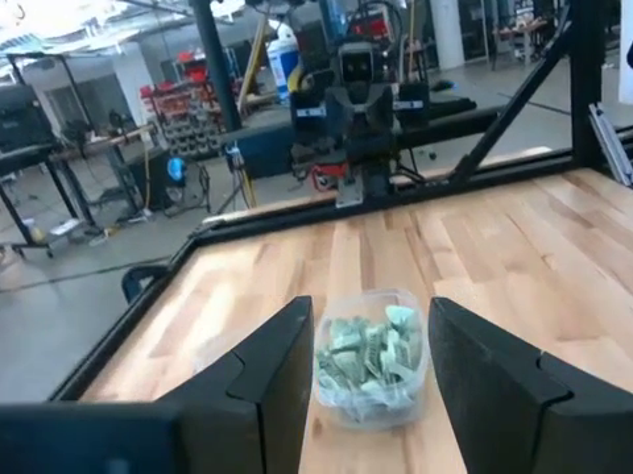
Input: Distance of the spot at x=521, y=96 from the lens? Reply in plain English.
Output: Measured from the camera, the spot at x=521, y=96 is 71 cm away.
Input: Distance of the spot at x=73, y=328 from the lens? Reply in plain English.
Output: Measured from the camera, the spot at x=73, y=328 is 246 cm away.
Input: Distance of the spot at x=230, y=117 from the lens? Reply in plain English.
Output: Measured from the camera, the spot at x=230, y=117 is 111 cm away.
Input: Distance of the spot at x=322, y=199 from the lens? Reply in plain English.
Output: Measured from the camera, the spot at x=322, y=199 is 85 cm away.
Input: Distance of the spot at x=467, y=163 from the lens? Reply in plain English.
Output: Measured from the camera, the spot at x=467, y=163 is 75 cm away.
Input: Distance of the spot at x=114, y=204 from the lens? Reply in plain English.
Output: Measured from the camera, the spot at x=114, y=204 is 428 cm away.
